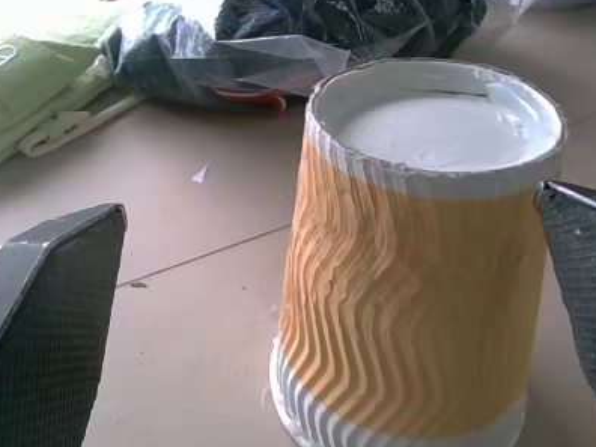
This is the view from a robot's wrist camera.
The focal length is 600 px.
What distance is there between the spot at pixel [197, 79] and the spot at pixel [452, 42] (millimeters)?
about 152 mm
I wonder if the spot at pixel [110, 265] is further away from the camera than the spot at pixel [452, 42]. (yes/no)
no
Please identify which of the spot at pixel [568, 188] and the spot at pixel [426, 106] is nearest the camera.
the spot at pixel [568, 188]
Is the spot at pixel [18, 106] in front of the spot at pixel [449, 176], as seen from the camera? (yes/no)
no
If I'm looking through this camera, how far away is the spot at pixel [197, 79] (millimeters)?
about 261 mm
How far from the spot at pixel [110, 265] is the spot at pixel [18, 106] (millimeters)?
about 196 mm
What's the spatial distance between the spot at pixel [568, 188] and the spot at pixel [449, 176] (millimeters)?
about 21 mm
